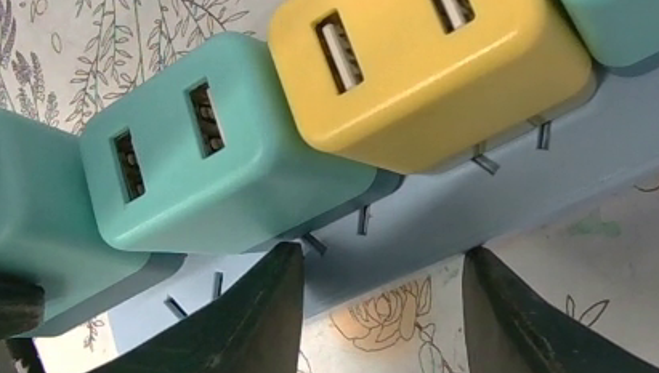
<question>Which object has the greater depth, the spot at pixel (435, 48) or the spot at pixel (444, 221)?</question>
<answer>the spot at pixel (444, 221)</answer>
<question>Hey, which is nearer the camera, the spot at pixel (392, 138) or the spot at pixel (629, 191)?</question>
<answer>the spot at pixel (392, 138)</answer>
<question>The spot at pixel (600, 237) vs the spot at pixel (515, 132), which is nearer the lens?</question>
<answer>the spot at pixel (515, 132)</answer>
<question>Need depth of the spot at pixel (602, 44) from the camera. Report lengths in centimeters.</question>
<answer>9.6 cm</answer>
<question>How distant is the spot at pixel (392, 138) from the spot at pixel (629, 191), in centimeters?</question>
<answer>7.0 cm</answer>
